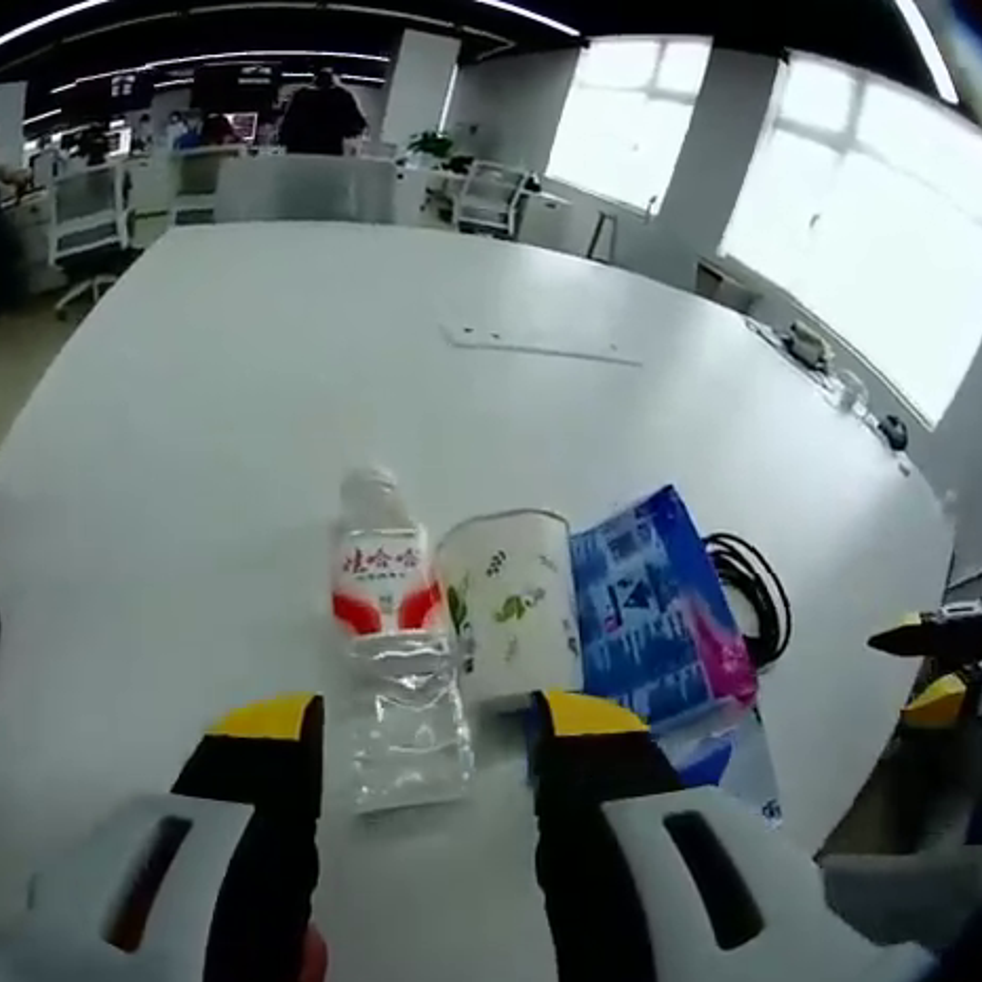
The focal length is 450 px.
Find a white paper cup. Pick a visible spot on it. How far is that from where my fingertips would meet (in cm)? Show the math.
Where the fingertips would meet: at (420, 674), depth ~ 12.4 cm
White paper cup: at (506, 601), depth ~ 17.5 cm
Ahead = object depth - fingertip depth = 17.5 - 12.4 = 5.1 cm
Right of the fingertips ~ 3.4 cm
Down from the fingertips ~ -1.0 cm
Distance = sqrt(ahead**2 + right**2 + down**2) = sqrt(5.1**2 + 3.4**2 + (-1.0)**2) = 6.2 cm
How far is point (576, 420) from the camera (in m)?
0.394
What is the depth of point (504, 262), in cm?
76.5
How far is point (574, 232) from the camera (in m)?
2.971
